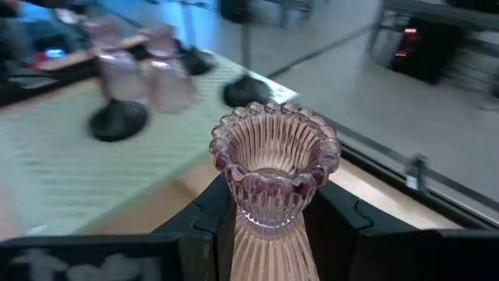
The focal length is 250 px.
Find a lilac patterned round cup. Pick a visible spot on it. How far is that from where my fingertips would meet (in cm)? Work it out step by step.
Where the fingertips would meet: at (272, 182), depth ≈ 10.9 cm
Lilac patterned round cup: at (274, 144), depth ≈ 10.1 cm
Ahead = object depth - fingertip depth = 10.1 - 10.9 = -0.8 cm
Right of the fingertips ≈ 0.0 cm
Down from the fingertips ≈ -1.6 cm
Straight-line distance = √(ahead² + right² + down²) = √((-0.8)² + 0.0² + (-1.6)²) = 1.8 cm
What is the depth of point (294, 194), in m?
0.07
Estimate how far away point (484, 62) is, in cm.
253.9
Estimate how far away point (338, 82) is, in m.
2.28
